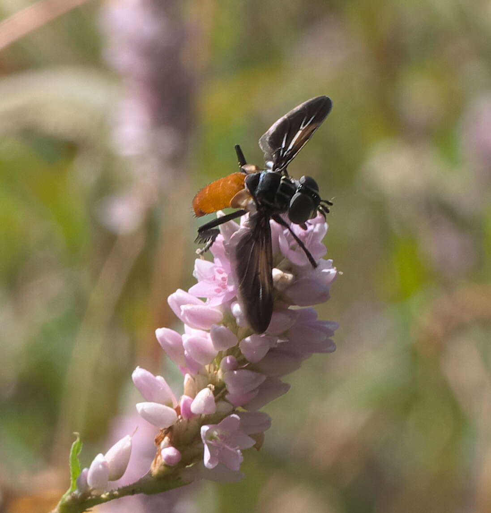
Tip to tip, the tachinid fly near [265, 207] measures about 1.5 cm.
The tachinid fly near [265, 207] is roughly 0.8 cm across.
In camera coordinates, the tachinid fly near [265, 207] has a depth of 6.5 cm.
